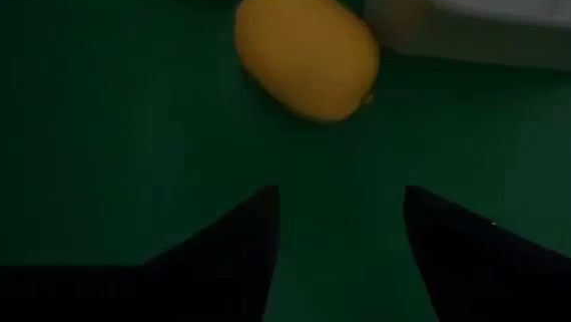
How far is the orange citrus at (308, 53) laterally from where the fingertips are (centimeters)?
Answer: The lateral move that lines the hand up with the orange citrus at (308, 53) is 1.4 cm to the left.
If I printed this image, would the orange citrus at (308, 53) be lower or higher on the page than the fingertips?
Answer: In the image, the orange citrus at (308, 53) appears higher than the fingertips.
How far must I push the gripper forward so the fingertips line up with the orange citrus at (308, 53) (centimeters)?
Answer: In the pointing direction, the distance still to close between the jaws and the orange citrus at (308, 53) is 5.3 cm.
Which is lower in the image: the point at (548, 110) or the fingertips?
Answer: In the image, the fingertips appear lower than the point at (548, 110).
